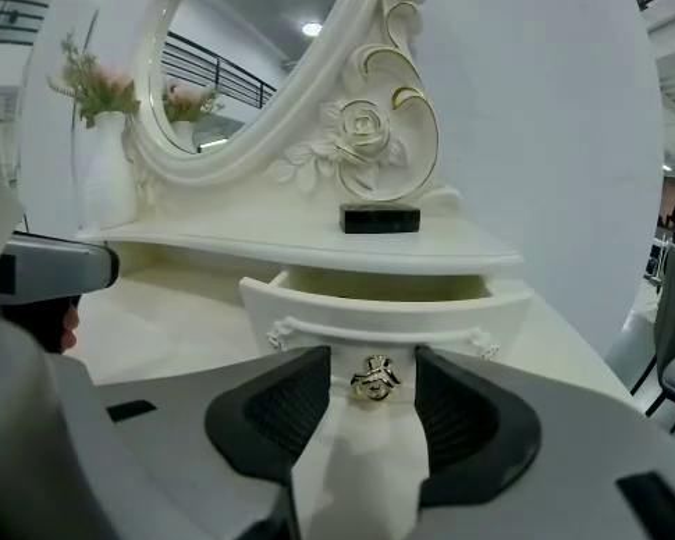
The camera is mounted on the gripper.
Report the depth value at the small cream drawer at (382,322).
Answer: I'd say 10 cm.
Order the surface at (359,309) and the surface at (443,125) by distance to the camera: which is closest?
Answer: The surface at (359,309) is closest.
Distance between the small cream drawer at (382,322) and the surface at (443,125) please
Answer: Estimated: 24 cm.
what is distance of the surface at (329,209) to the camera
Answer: Around 25 cm.
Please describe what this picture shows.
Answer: A gripper with black-padded jaws is positioned in front of an ornate cream dressing table with a mirror, a drawer with a gold knob, and a white vase of flowers.
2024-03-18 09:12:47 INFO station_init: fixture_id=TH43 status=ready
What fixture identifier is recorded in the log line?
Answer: The recorded fixture identifier is TH43.
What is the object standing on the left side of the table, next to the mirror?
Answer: It is a white vase holding flowers and greenery.
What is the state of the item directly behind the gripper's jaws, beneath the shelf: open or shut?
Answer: Partly open
